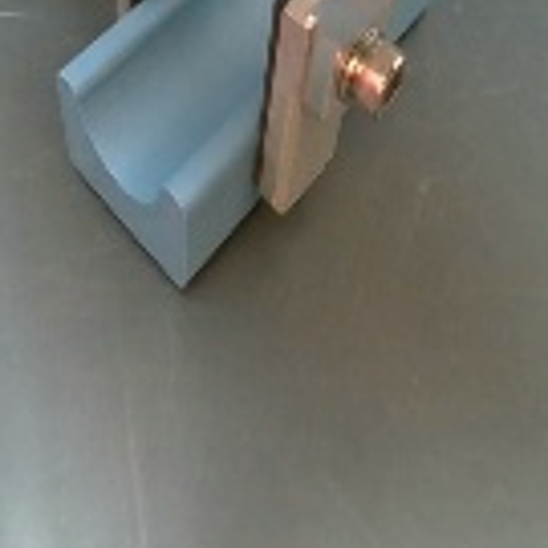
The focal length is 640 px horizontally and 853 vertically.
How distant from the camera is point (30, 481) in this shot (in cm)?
11.8

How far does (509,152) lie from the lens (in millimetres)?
167

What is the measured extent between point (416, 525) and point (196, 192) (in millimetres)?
62

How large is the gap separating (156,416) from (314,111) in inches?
2.15

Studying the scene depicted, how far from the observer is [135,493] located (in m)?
0.120

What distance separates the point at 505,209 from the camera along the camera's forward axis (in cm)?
15.9

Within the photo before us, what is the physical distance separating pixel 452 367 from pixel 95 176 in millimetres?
82

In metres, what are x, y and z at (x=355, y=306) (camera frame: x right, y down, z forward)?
(0.017, 0.005, 0.143)

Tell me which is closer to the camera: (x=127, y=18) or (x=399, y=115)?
(x=127, y=18)

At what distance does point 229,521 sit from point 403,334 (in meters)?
0.048

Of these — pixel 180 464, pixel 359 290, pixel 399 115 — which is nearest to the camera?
pixel 180 464

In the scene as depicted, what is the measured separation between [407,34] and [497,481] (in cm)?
9.3

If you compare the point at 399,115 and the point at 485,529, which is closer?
the point at 485,529

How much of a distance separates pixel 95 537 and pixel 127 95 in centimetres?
6.6

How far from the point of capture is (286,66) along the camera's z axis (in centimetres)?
10.8

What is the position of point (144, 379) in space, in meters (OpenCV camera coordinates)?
(-0.027, 0.016, 0.130)

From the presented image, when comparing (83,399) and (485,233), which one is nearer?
(83,399)

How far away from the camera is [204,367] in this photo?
132mm

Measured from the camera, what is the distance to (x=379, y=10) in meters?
0.105

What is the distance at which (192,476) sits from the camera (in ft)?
0.404

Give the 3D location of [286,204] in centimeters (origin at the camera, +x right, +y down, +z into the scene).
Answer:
(0.2, -1.1, 13.1)

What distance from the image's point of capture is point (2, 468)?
0.118m

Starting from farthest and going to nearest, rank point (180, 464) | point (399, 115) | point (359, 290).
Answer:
point (399, 115), point (359, 290), point (180, 464)
